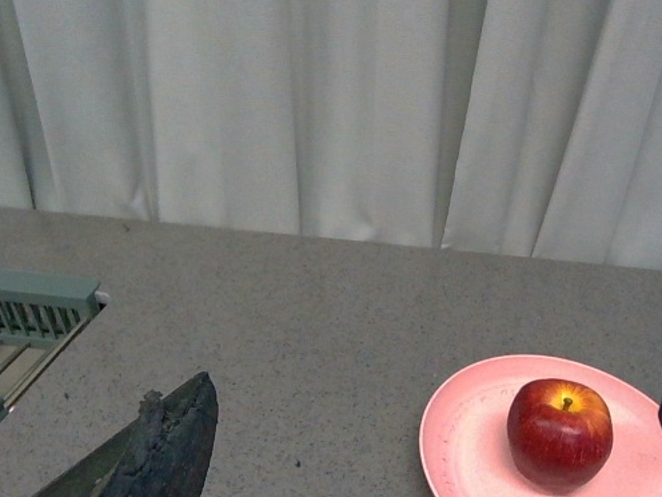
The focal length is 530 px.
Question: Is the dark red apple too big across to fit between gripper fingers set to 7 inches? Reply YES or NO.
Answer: NO

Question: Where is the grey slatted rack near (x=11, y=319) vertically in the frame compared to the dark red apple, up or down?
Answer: up

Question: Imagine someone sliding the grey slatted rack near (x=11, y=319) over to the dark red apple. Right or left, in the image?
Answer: right

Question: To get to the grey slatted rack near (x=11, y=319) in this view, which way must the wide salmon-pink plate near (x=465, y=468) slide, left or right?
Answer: left

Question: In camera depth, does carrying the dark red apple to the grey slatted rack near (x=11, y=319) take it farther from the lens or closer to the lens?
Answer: farther

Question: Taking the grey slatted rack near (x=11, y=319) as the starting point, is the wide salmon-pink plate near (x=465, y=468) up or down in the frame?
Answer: down

